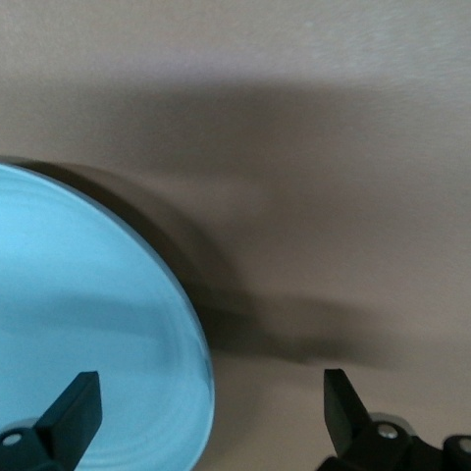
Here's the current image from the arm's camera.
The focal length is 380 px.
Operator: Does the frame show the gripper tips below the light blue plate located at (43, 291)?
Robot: yes
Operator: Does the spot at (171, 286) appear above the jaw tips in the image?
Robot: yes
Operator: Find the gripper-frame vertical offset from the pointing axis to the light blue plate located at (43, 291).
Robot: 2.8 centimeters up
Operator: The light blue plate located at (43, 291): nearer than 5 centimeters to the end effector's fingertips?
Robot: no
